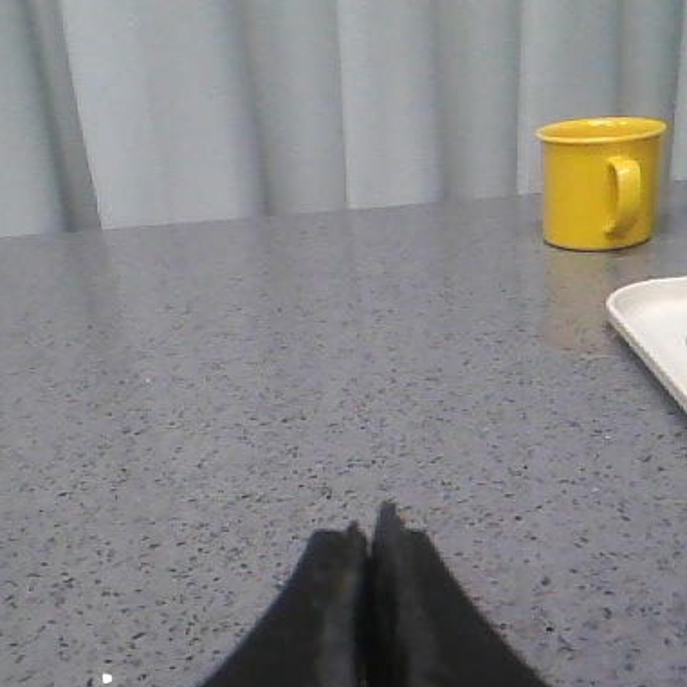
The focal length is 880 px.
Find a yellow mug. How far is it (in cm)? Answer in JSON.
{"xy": [601, 161], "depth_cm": 52.3}
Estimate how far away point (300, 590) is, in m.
0.101
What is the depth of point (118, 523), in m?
0.299
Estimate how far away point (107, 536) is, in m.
0.291
